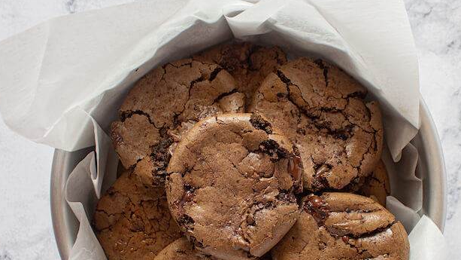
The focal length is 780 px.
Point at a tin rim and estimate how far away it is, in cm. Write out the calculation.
Pixel: (423, 172)
Edge pixels: (50, 193), (441, 160)
Span in pixels = √((441 - 50)² + (193 - 160)²) = 392 px
Actual span ≈ 23.0 cm
Depth = focal length · actual span / span in pixels = 780 · 23.0 / 392 = 45.8 cm
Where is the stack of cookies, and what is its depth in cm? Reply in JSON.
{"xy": [250, 197], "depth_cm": 43.9}
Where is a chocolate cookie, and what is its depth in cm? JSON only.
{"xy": [234, 186], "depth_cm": 44.1}
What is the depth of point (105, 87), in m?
0.462
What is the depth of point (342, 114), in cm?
46.6
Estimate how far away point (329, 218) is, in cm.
45.3
